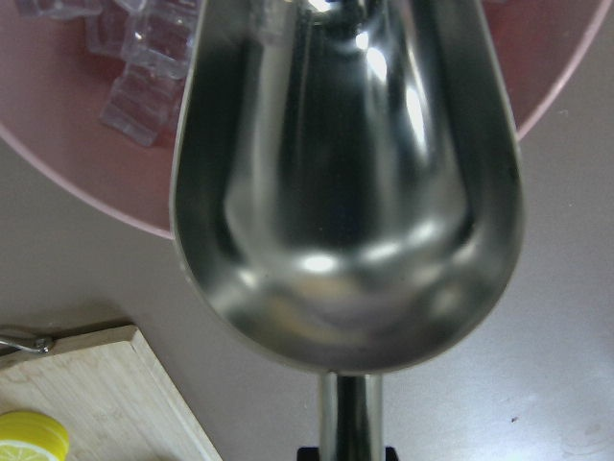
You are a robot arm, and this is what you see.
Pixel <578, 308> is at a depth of 33 centimeters.
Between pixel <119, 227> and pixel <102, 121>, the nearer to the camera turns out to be pixel <102, 121>.
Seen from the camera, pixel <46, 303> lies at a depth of 30 centimeters.
